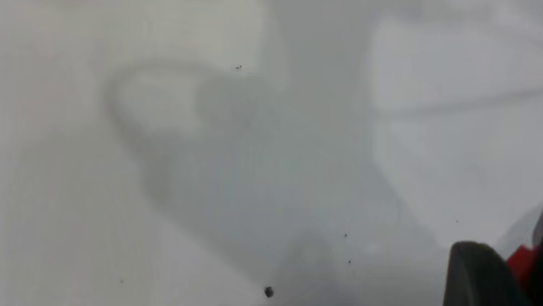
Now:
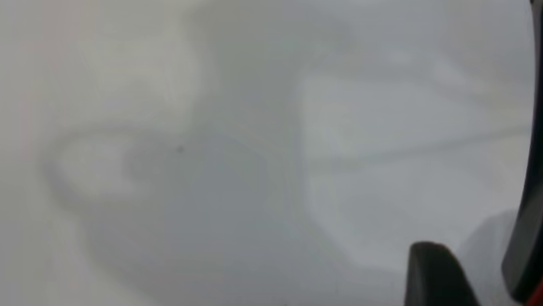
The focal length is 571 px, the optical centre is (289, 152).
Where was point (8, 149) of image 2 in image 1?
[68, 64]
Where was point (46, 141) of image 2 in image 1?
[105, 59]
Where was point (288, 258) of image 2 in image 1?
[350, 189]
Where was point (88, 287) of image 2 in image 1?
[148, 206]
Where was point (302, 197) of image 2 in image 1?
[365, 128]
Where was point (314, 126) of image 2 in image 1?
[379, 56]
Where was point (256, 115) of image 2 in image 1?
[318, 42]
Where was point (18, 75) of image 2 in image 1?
out of view
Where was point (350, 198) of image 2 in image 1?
[416, 132]
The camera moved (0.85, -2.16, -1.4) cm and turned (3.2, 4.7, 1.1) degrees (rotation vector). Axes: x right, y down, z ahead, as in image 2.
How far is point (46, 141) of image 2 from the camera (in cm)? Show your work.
Match in image 1: (105, 59)
Lens distortion: small
With the camera's turn undone = (105, 59) rotated by (-3.2, -4.7, -1.1) degrees = (52, 93)
Disparity in y = 93 − 141 = -48 px
Pixels from centre = 93 − 152 = -59 px
Depth = (focal length × move down − pixels from centre × move ahead) ÷ disparity = (571 × (-2.16) − (-59) × (-1.4)) ÷ (-48) = (-1233.36 − 82.6) ÷ (-48) = -1315.96 ÷ (-48) = 27.4 cm
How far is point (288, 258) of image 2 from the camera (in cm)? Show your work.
Match in image 1: (350, 189)
Lens distortion: small
With the camera's turn undone = (350, 189) rotated by (-3.2, -4.7, -1.1) degrees = (304, 220)
Disparity in y = 220 − 258 = -38 px
Pixels from centre = 220 − 152 = 68 px
Depth = (focal length × move down − pixels from centre × move ahead) ÷ disparity = (571 × (-2.16) − 68 × (-1.4)) ÷ (-38) = (-1233.36 − (-95.2)) ÷ (-38) = -1138.16 ÷ (-38) = 30.0 cm
